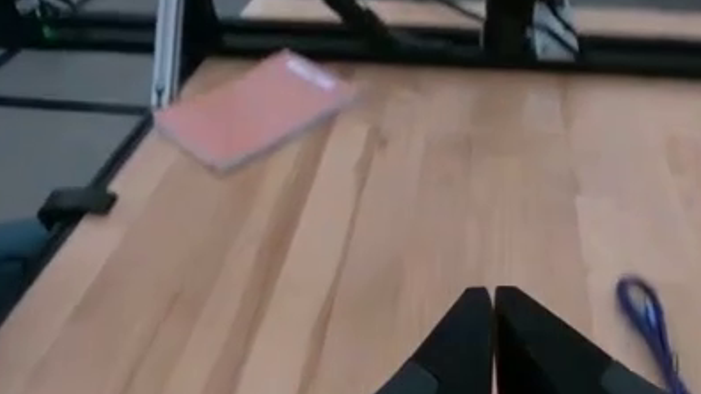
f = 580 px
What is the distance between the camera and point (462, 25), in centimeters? 69.6 cm.
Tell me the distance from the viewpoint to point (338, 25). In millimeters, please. 707 mm.
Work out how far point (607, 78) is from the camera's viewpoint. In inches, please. 24.4 in.
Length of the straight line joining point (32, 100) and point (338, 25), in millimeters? 1989 mm.
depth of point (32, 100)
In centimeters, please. 232.3 cm.
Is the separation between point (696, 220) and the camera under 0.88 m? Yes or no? Yes.
